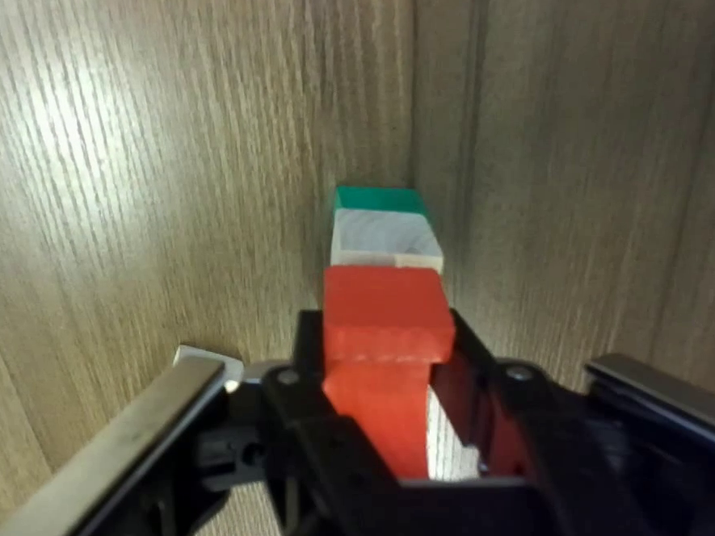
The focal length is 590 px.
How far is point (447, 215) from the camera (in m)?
0.225
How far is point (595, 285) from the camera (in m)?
0.242
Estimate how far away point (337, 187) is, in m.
0.218
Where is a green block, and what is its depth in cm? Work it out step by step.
Position in the image: (355, 197)
Opposite edges: (335, 196), (423, 204)
Apparent size = √((423 - 335)² + (204 - 196)²) = 88 px
True size ≈ 3.1 cm
Depth = focal length · true size / apparent size = 590 · 3.1 / 88 = 20.8 cm
